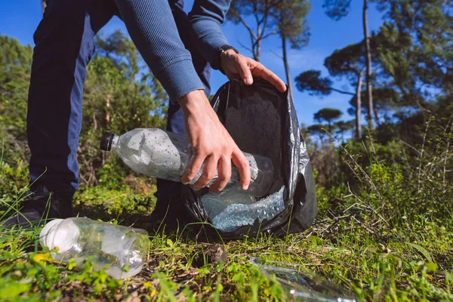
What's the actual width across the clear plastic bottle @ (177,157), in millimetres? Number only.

84

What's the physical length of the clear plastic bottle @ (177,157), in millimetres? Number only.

325

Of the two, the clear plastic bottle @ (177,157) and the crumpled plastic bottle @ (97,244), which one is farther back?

clear plastic bottle

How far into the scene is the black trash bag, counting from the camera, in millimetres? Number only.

632

